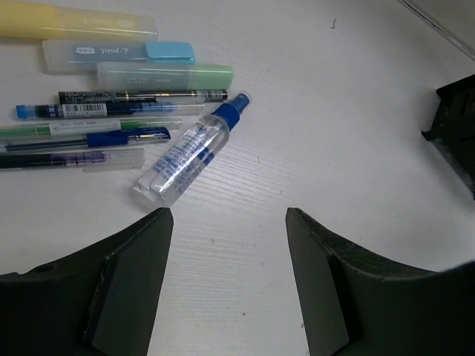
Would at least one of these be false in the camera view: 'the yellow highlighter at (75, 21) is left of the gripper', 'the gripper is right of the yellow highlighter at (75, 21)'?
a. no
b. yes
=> a. no
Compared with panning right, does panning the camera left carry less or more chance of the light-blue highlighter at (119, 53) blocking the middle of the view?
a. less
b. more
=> b. more
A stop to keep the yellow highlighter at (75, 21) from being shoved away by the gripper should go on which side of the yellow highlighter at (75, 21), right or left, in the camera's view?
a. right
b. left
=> b. left
